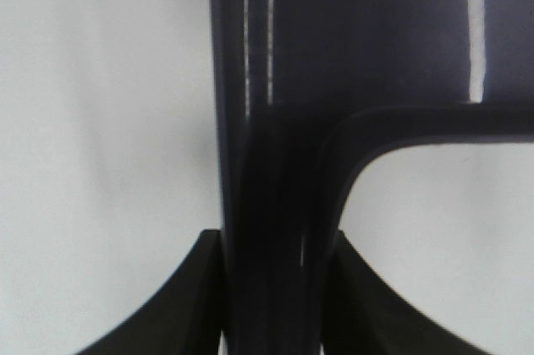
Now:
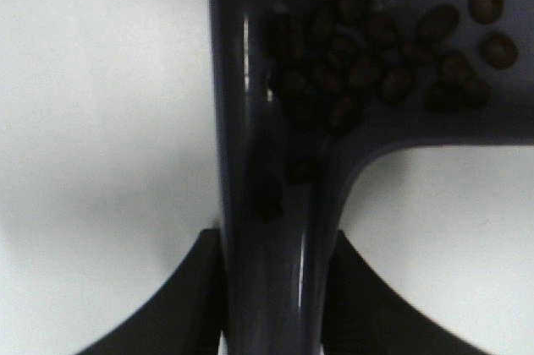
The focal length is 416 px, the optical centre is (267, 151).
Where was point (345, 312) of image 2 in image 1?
on the gripper
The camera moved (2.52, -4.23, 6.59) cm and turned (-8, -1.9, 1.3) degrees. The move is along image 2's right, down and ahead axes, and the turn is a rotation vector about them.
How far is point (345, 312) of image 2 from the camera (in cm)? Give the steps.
In image 1: it moves with the camera, so can't triangulate
Depth by eye ≈ 8.5 cm
